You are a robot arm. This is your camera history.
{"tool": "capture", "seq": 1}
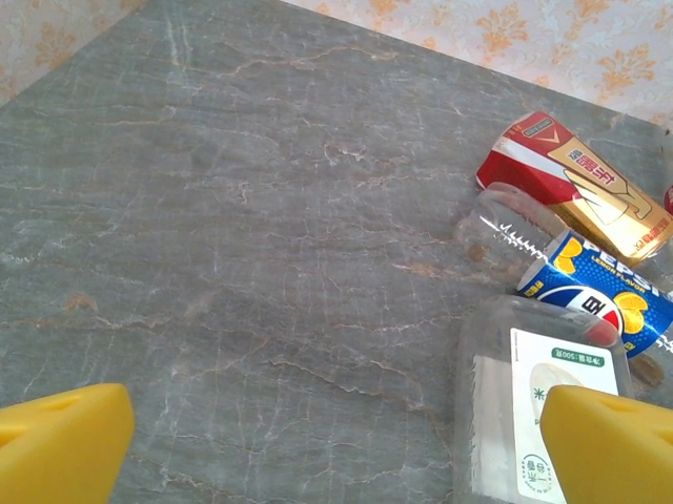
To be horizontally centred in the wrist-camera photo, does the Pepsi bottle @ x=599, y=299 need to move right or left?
left

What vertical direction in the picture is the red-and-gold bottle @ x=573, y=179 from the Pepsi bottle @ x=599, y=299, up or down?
up

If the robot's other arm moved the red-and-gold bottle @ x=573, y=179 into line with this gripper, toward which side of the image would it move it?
left

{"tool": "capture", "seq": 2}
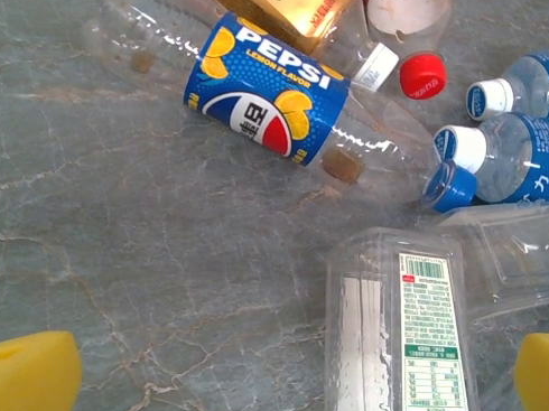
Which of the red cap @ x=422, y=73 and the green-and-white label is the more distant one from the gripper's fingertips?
the red cap

